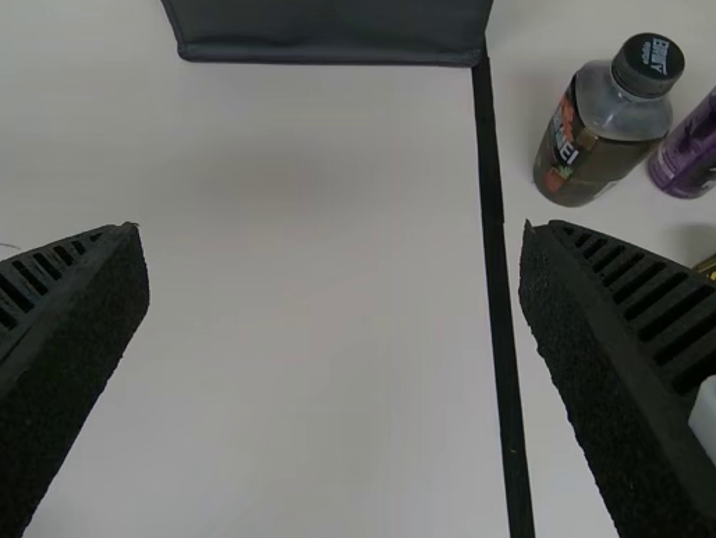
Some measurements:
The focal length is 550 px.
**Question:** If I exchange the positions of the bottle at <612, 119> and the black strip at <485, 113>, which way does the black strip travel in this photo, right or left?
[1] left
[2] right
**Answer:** [2]

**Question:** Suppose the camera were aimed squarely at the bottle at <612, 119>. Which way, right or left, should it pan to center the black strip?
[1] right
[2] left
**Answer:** [2]

